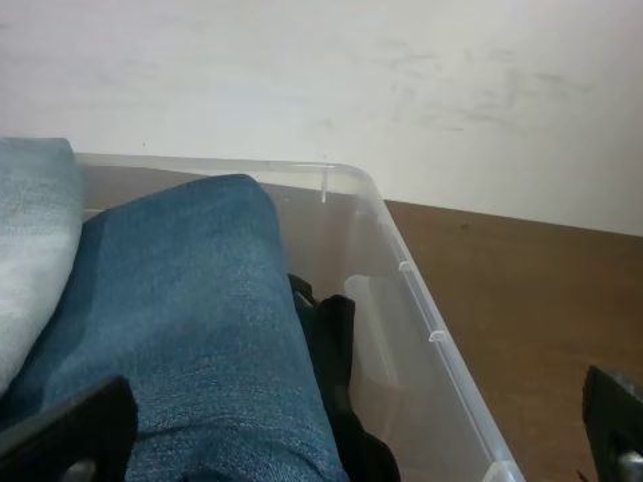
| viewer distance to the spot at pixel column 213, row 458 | 0.12 m |
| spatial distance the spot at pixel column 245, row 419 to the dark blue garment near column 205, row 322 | 0.05 m |
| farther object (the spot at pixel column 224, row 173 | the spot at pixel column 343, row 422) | the spot at pixel column 224, row 173 |
